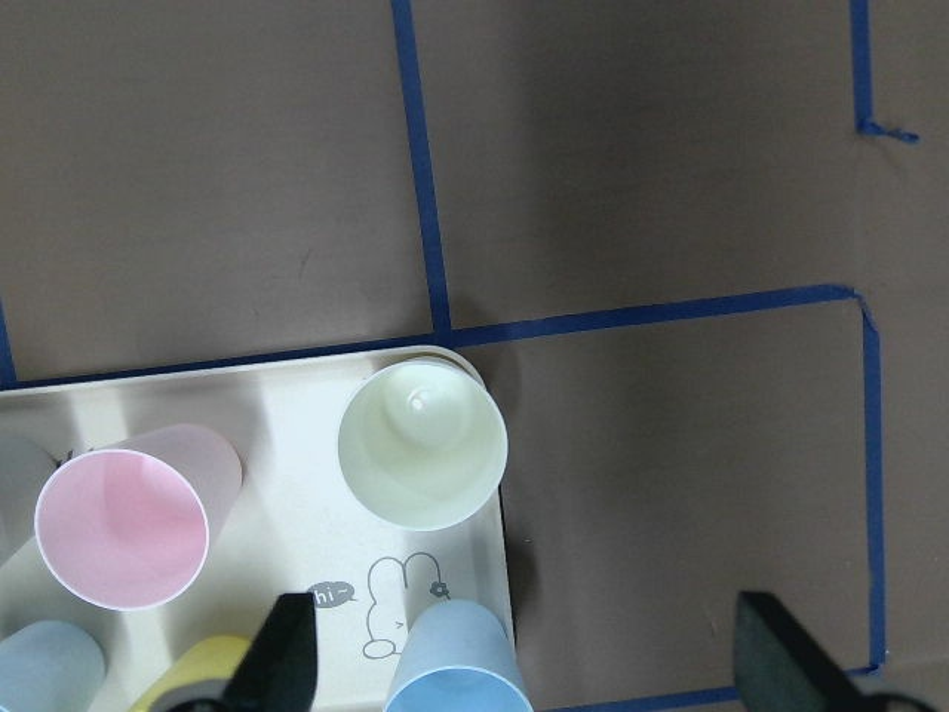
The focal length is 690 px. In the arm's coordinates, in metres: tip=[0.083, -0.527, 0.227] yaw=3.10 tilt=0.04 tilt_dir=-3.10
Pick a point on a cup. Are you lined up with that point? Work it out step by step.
Cup: at (134, 512)
Where the gripper would land: (494, 441)
Error right in the image ~ -0.190 m
Error up in the image ~ -0.041 m
Image right, in the arm's axes = (cos(yaw), sin(yaw)) = (cos(3.10), sin(3.10)) = (-0.999, 0.042)
Image up, in the arm's axes = (-sin(yaw), cos(yaw)) = (-0.042, -0.999)
Move = error right * image right + error up * image up = -0.190 * (-0.999, 0.042) + (-0.041) * (-0.042, -0.999) = (0.192, 0.033) m
New position = tip + move = (0.083, -0.527) + (0.192, 0.033) = (0.275, -0.494) m
Length of the move = sqrt(0.192**2 + 0.033**2) = 0.195 m
Lined up (within 0.02 m)? 0.195 >= 0.02, so no
